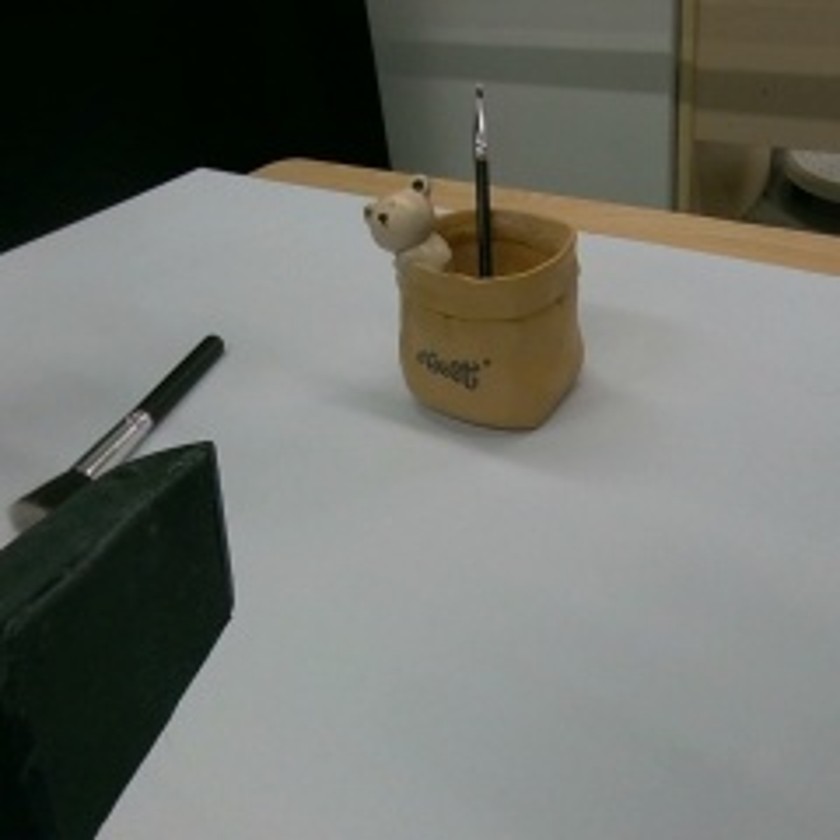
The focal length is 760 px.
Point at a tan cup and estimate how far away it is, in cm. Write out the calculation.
Pixel: (488, 327)
Opposite edges: (404, 320), (575, 320)
Size in the image = 575 − 404 = 171 px
True size ≈ 7.3 cm
Distance = focal length × true size ÷ size in the image = 760 × 7.3 ÷ 171 = 32.4 cm
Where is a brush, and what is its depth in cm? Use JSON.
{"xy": [124, 439], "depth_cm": 35.1}
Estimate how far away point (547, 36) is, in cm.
151.8
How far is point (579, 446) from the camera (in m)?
0.33
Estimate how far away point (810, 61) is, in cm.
133.5
